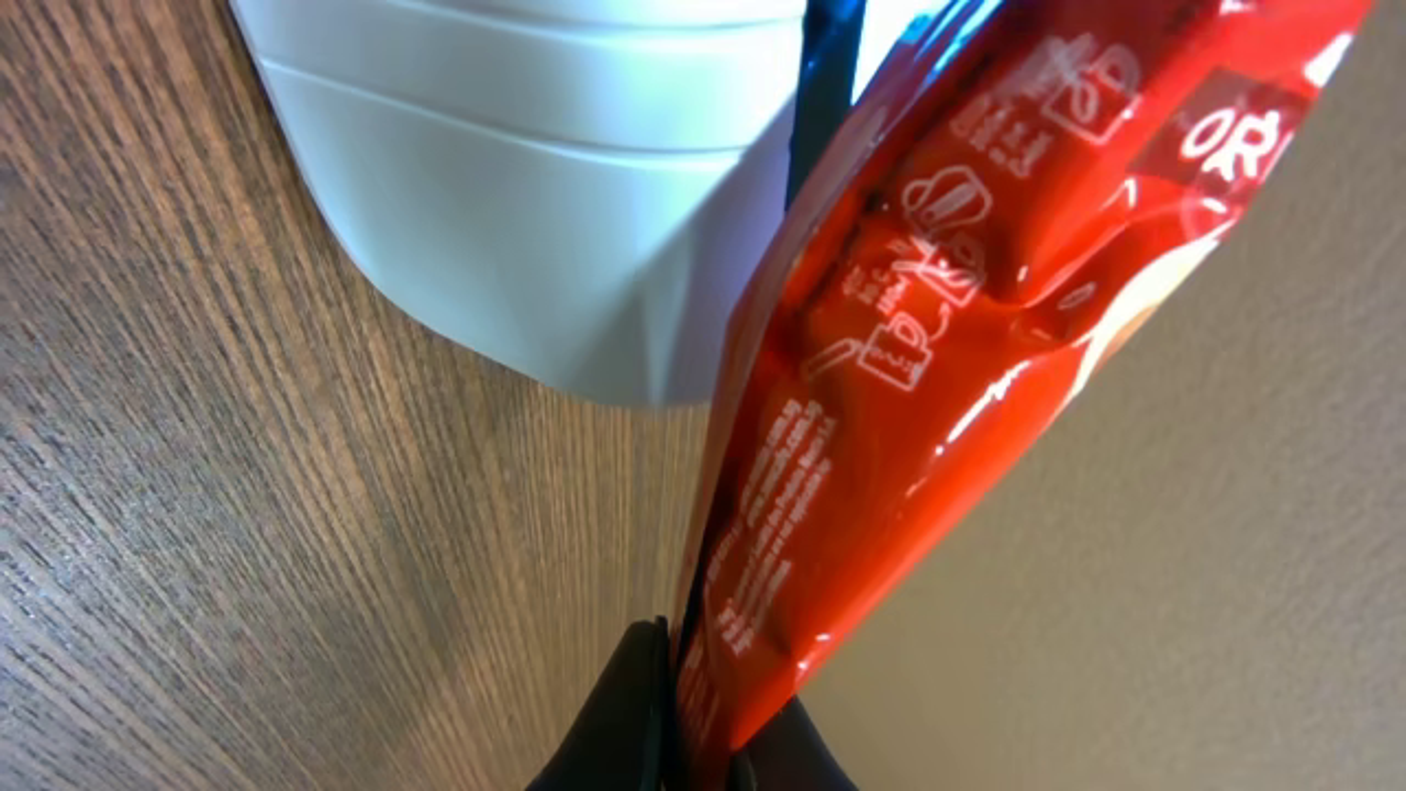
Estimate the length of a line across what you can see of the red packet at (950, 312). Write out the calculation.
Actual span ≈ 2.9 cm
Edges: (806, 180), (1060, 414)
Span in the image = √((1060 - 806)² + (414 - 180)²) = 345 px
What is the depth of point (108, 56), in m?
0.074
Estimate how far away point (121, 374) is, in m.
0.090
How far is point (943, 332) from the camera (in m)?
0.055
